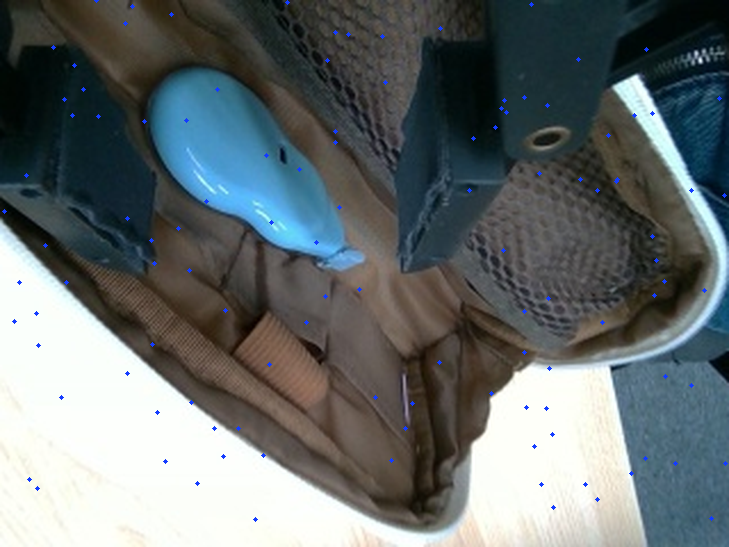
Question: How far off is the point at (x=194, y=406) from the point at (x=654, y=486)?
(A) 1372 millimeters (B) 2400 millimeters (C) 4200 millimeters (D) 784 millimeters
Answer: A

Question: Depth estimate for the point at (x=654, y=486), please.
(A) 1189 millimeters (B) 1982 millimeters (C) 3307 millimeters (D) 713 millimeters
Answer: A

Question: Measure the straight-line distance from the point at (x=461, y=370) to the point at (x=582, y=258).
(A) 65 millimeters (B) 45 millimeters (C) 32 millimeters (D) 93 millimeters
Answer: A

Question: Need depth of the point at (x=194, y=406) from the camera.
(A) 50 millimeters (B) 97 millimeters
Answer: B

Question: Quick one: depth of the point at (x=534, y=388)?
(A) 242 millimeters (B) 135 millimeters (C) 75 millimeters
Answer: A

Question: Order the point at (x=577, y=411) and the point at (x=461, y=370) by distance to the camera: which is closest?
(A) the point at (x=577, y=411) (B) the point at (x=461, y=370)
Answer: B

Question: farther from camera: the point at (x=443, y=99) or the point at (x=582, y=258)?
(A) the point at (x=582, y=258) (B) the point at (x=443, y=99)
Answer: A

